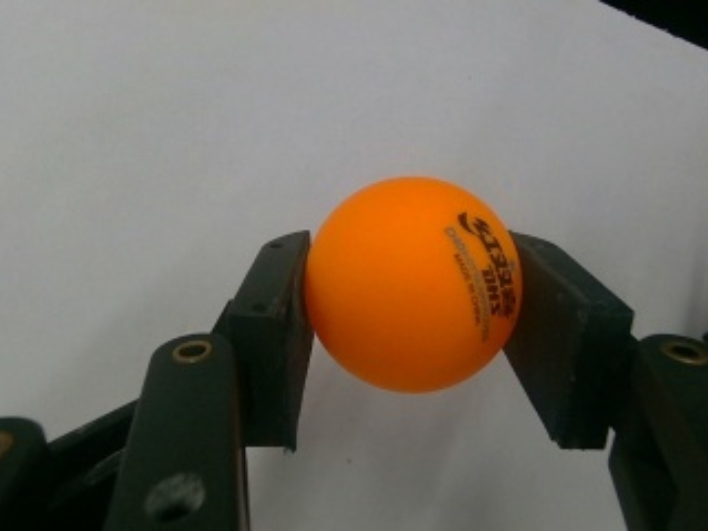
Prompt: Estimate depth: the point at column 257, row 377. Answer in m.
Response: 0.078 m

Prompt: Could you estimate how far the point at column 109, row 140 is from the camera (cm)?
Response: 16.7 cm

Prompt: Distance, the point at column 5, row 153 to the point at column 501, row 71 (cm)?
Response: 20.1 cm

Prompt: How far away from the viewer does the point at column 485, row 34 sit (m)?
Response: 0.232 m

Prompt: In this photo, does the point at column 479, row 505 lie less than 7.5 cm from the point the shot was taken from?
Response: no

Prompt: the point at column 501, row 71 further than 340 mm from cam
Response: no

